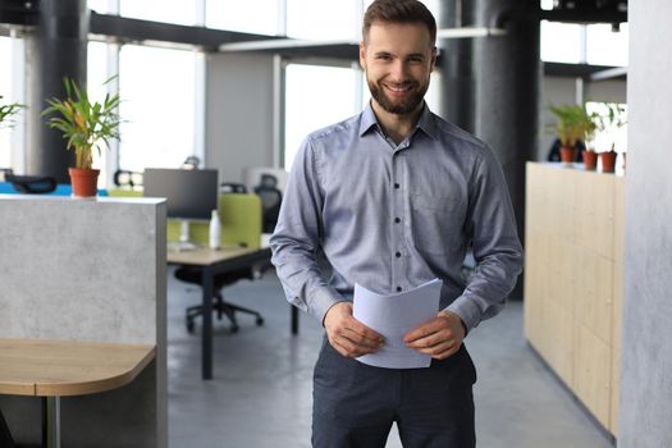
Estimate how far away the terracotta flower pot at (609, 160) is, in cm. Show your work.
Edges: (608, 151), (608, 173)
Real span: about 12.3 cm
Apparent span = 173 - 151 = 22 px
Focal length: about 970 px
Depth = focal length * real span / apparent span = 970 * 12.3 / 22 = 542.3 cm
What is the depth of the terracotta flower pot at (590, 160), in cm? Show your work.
Edges: (590, 149), (590, 170)
Real span: about 12.8 cm
Apparent span = 170 - 149 = 21 px
Depth = focal length * real span / apparent span = 970 * 12.8 / 21 = 591.2 cm
